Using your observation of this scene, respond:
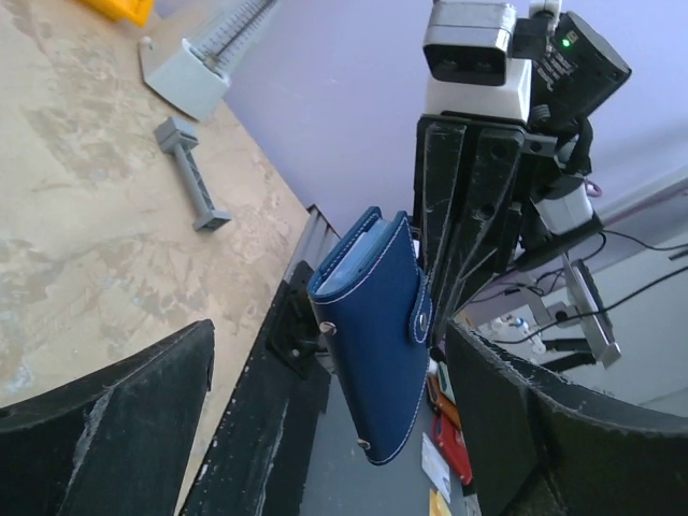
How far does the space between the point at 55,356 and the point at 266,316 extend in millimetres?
250

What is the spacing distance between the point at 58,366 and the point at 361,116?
1.920ft

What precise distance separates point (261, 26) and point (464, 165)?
0.420 meters

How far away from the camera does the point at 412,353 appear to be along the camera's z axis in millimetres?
210

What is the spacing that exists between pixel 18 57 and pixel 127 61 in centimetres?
15.6

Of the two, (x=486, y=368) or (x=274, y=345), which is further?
(x=274, y=345)

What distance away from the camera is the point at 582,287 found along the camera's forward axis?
0.691 meters

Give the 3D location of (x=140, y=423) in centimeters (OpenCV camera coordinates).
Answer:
(-4.8, 3.7, 9.5)

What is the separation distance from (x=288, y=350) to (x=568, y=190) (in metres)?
0.335

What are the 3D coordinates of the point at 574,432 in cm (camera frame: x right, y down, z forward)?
(3.5, 2.7, 6.6)

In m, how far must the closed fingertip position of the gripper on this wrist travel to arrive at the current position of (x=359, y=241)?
0.055

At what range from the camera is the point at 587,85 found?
0.269 meters

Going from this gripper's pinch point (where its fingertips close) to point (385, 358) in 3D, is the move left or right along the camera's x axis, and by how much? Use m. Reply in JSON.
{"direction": "right", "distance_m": 0.024}

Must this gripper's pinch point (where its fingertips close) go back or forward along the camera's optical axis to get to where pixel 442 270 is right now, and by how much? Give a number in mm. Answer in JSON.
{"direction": "forward", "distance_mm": 90}

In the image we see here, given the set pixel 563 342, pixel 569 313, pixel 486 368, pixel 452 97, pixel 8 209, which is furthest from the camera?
pixel 563 342

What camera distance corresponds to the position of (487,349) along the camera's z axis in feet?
0.370

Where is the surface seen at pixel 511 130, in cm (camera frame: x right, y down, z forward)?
(8.7, -7.1, 22.7)

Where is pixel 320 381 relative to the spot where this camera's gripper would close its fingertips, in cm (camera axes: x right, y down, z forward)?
(-2.9, 12.5, 37.6)

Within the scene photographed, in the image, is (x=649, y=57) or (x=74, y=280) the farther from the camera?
(x=649, y=57)

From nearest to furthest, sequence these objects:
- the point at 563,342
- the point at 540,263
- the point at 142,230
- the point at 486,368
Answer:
the point at 486,368 → the point at 142,230 → the point at 540,263 → the point at 563,342

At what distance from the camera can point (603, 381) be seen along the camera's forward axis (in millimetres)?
2742

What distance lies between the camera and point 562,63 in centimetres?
26.5

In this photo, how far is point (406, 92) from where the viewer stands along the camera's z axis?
694mm

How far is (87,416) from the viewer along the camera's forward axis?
75 mm

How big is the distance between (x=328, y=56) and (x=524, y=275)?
0.559 meters

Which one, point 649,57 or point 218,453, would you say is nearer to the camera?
point 218,453

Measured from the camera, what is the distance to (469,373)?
120 millimetres
